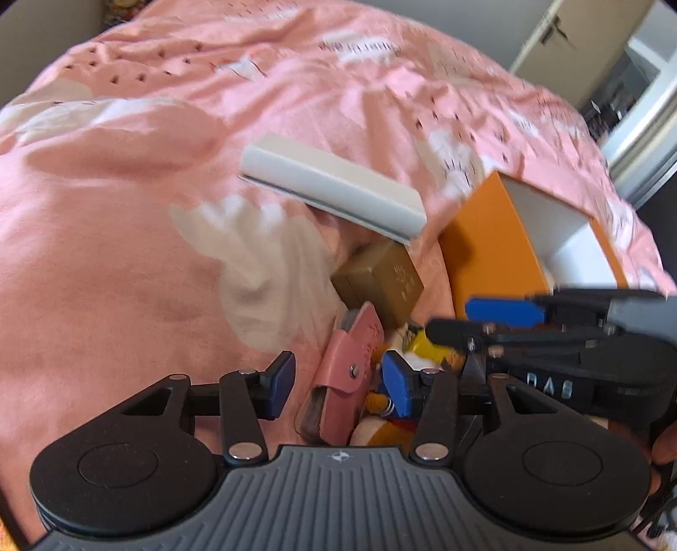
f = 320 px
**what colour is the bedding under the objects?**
mostly pink, with whitish patches

**For this image, determine the depth of the spot at (x=327, y=23). (in inches)**
20.4 in.

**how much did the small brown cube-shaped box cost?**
can't tell from the photo

**If I'm looking through this camera, how far away is the pink leather pouch seen at (x=347, y=369), in inches?**
8.0 in.

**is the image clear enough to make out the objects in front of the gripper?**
Yes, the light is adequate and the main objects are easy to make out, though the image looks a bit soft.

**Does the spot at (x=210, y=337) fall at a range of less than 10 in from the camera?**
Yep.

